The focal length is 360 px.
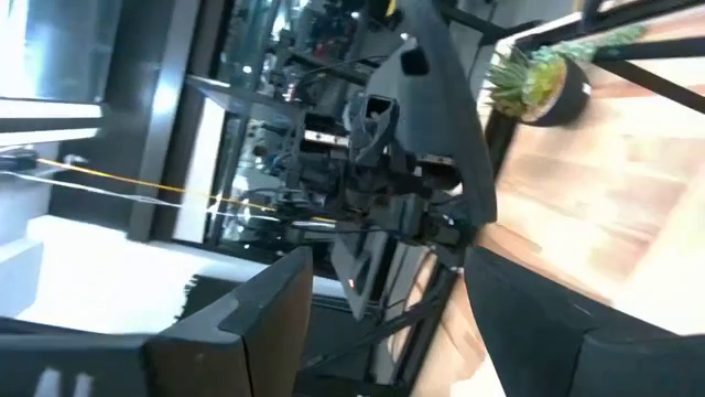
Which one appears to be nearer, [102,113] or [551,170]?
[551,170]

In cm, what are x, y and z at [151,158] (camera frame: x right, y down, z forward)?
(-198.0, -39.2, 336.0)

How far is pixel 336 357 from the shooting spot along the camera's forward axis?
27.10 inches

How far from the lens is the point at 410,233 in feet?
2.100

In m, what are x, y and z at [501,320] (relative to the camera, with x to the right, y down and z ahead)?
(0.033, 0.028, 0.084)

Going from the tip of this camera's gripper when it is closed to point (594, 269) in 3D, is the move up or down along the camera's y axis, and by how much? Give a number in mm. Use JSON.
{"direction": "down", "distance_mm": 63}

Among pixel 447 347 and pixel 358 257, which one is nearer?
pixel 447 347

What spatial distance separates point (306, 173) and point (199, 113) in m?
3.430

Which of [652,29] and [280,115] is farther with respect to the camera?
[280,115]

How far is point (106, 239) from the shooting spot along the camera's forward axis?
3.455m

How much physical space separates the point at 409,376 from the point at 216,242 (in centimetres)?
347.2

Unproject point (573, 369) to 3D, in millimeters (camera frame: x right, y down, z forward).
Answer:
(36, 29, 60)

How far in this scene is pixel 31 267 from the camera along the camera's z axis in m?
3.113

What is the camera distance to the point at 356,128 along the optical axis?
1.341 feet

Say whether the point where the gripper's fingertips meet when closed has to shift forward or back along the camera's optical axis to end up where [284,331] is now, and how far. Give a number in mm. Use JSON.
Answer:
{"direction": "back", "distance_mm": 33}

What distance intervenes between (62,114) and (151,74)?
1555mm

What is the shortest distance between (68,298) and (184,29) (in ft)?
8.668

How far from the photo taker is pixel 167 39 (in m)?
3.181

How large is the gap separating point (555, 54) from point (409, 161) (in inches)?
10.41

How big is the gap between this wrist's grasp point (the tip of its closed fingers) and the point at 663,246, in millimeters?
316

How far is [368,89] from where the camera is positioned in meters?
1.367

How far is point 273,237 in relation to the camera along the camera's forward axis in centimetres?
391.0

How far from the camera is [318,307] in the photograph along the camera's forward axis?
337.8cm

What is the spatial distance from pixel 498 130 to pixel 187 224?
3634mm

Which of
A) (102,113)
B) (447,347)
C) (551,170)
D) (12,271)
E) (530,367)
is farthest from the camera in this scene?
(12,271)

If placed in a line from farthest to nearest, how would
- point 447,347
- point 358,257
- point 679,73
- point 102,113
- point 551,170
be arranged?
point 102,113 → point 358,257 → point 447,347 → point 551,170 → point 679,73

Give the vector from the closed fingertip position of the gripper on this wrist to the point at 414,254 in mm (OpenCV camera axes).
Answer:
(126, 118, 790)
